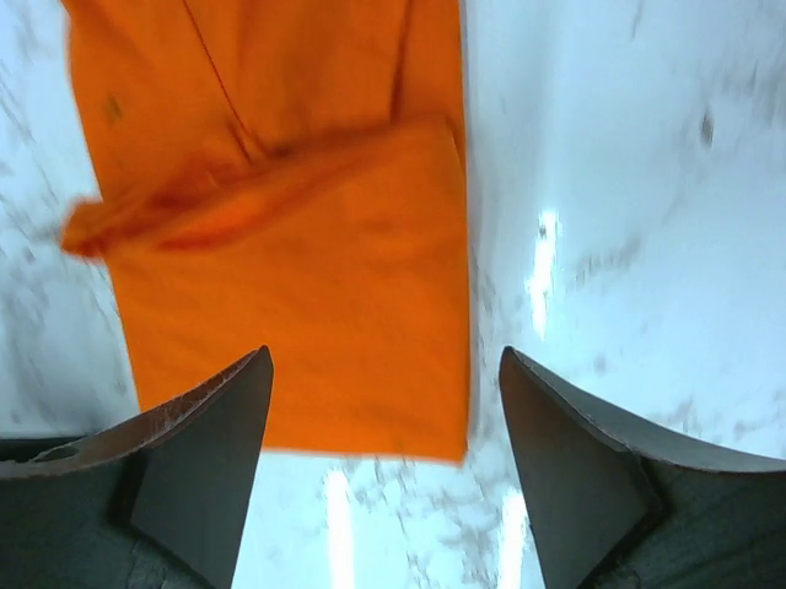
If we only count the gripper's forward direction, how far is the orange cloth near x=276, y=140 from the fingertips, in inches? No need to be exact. 5
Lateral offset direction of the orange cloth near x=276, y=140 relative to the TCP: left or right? left
